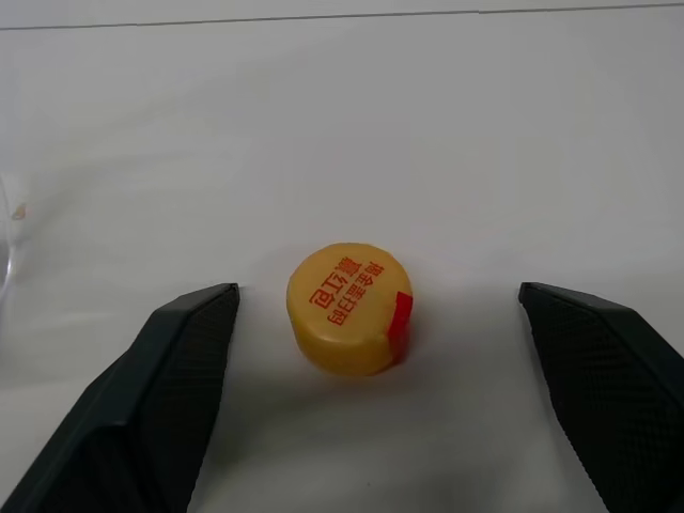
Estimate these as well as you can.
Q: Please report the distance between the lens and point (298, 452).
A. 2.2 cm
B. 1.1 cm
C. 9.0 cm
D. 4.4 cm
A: C.
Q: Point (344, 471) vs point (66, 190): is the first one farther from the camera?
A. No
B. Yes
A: A.
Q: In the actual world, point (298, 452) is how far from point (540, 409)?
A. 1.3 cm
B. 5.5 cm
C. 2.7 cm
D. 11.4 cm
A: B.
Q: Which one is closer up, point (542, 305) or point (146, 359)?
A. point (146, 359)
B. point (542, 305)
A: A.
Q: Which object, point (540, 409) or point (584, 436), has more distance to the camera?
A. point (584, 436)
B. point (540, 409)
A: B.
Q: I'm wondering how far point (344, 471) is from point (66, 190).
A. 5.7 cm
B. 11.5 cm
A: B.
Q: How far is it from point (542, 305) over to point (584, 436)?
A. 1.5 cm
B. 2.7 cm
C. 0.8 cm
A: B.
